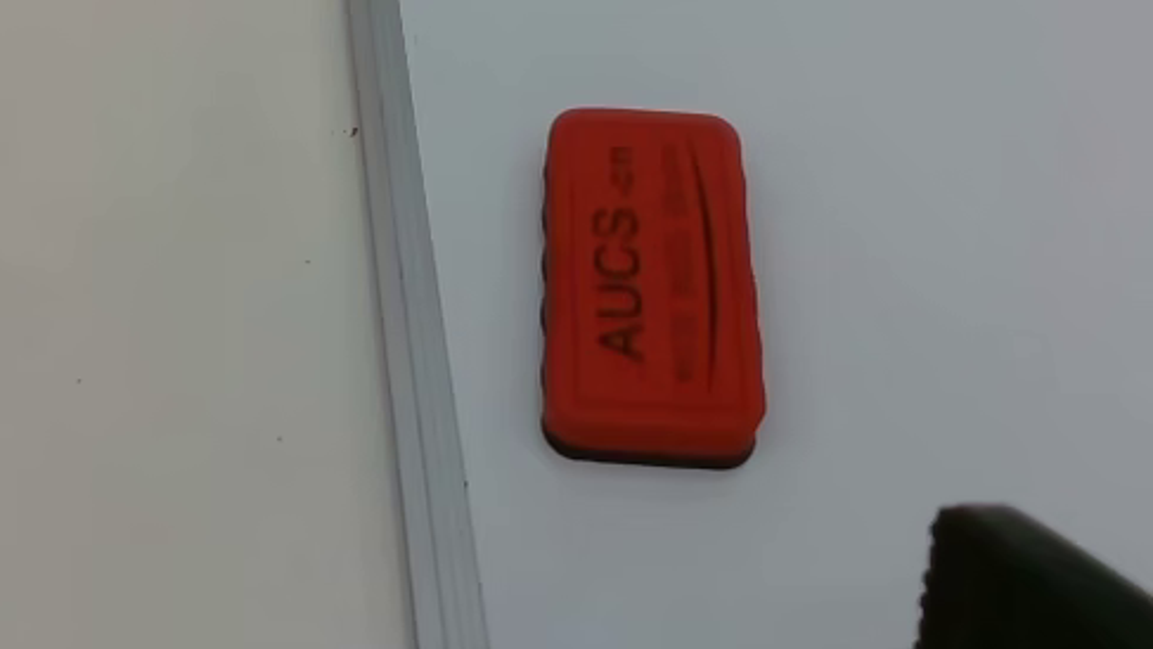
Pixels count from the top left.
Before I do anything, I need to know how wide the eraser is. Answer in a sentence.

I'd put it at 47 mm.

Checking: how far is the eraser from my camera right now? Answer in a sentence.

It's 320 mm away.

